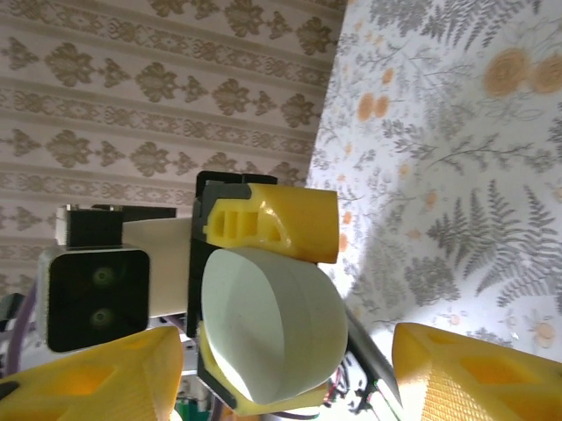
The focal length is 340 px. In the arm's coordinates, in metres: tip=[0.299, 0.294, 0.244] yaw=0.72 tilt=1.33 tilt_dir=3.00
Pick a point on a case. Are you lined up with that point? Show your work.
Case: pixel (273, 324)
Where the gripper would land if it went straight down: (287, 340)
Error right in the picture ≈ 0.007 m, ignoring height (the point only appears left of the landing spot because of the viewpoint)
Error up in the picture ≈ 0.003 m
Picture right, in the arm's axes = (cos(yaw), sin(yaw)) = (cos(0.72), sin(0.72)) = (0.752, 0.659)
Picture up, in the arm's axes = (-sin(yaw), cos(yaw)) = (-0.659, 0.752)
Move = error right × picture right + error up × picture up = 0.007 × (0.752, 0.659) + 0.003 × (-0.659, 0.752) = (0.003, 0.007) m
New position = tip + move = (0.299, 0.294) + (0.003, 0.007) = (0.302, 0.301) m
Length of the move = √(0.003² + 0.007²) = 0.008 m
Lined up (within 0.02 m)? 0.008 < 0.02, so yes
